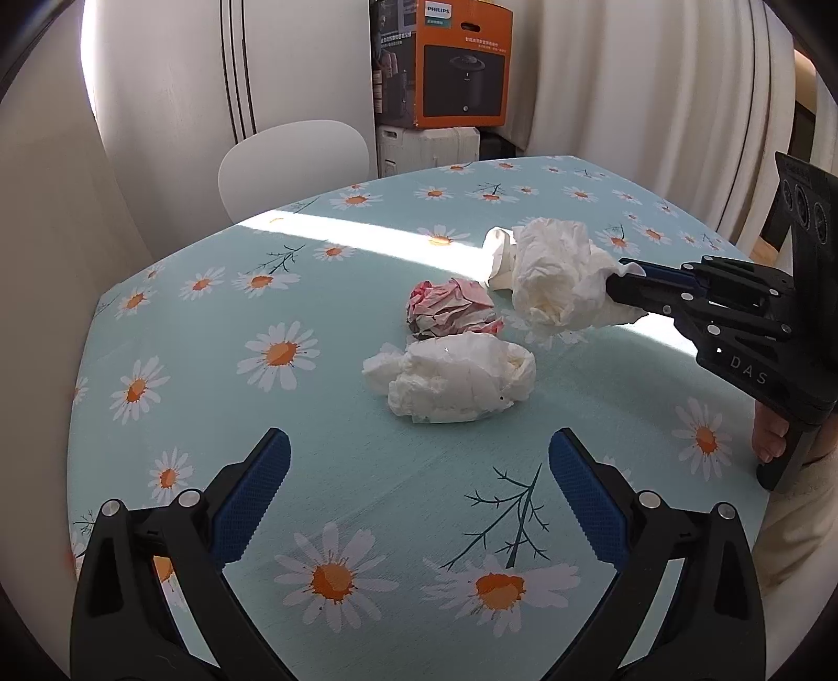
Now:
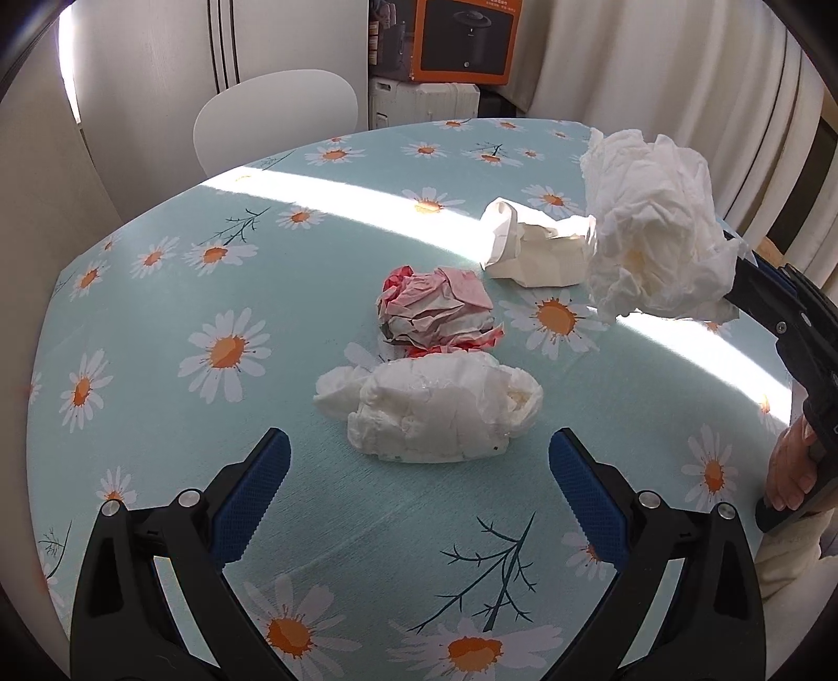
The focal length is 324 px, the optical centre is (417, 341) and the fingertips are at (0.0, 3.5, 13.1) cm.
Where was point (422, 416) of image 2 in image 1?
[446, 374]
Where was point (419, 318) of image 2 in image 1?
[439, 314]
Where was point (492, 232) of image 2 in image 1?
[492, 255]
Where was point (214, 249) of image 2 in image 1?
[260, 277]
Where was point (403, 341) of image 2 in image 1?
[427, 335]
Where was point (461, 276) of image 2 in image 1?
[468, 285]
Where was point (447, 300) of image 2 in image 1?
[459, 300]
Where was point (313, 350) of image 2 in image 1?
[355, 348]
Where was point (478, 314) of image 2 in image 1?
[483, 310]
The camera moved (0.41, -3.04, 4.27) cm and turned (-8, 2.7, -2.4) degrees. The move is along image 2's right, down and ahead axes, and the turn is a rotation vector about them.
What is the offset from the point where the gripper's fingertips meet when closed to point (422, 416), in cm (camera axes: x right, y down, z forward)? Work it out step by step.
In image 1: (446, 374)
Lens distortion: small
Without the rotation = (446, 374) rotated by (8, -2.7, 2.4) degrees = (430, 329)
Parallax in y = 329 - 416 = -87 px
Pixels from centre = 329 - 341 = -12 px
Depth = (focal length * move down - pixels from centre * move ahead) / parallax = (324 * (-3.04) - (-12) * 4.27) / (-87) = (-984.96 - (-51.24)) / (-87) = -933.72 / (-87) = 10.7 cm
Right of the camera = (x - centre x) * depth / focal length = (422 - 417) * 10.7 / 324 = 0.2 cm
Down from the camera = (y - centre y) * depth / focal length = (416 - 341) * 10.7 / 324 = 2.5 cm
Offset = (right, down, depth) - fingertips = (0.2, 2.5, 10.7) - (0.0, 3.5, 13.1) = (0.2, -1.0, -2.4) cm
Would the fingertips close on that exact spot? maybe
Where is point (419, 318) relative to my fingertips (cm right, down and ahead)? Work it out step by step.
In image 1: (439, 314)
Lens distortion: small
Without the rotation = (439, 314) rotated by (8, -2.7, 2.4) degrees = (426, 268)
Parallax in y = 268 - 318 = -50 px
Pixels from centre = 268 - 341 = -73 px
Depth = (focal length * move down - pixels from centre * move ahead) / parallax = (324 * (-3.04) - (-73) * 4.27) / (-50) = (-984.96 - (-311.71)) / (-50) = -673.25 / (-50) = 13.5 cm
Right of the camera = (x - centre x) * depth / focal length = (419 - 417) * 13.5 / 324 = 0.1 cm
Down from the camera = (y - centre y) * depth / focal length = (318 - 341) * 13.5 / 324 = -1.0 cm
Offset = (right, down, depth) - fingertips = (0.1, -1.0, 13.5) - (0.0, 3.5, 13.1) = (0.1, -4.5, 0.4) cm
Would the fingertips close on that exact spot? no
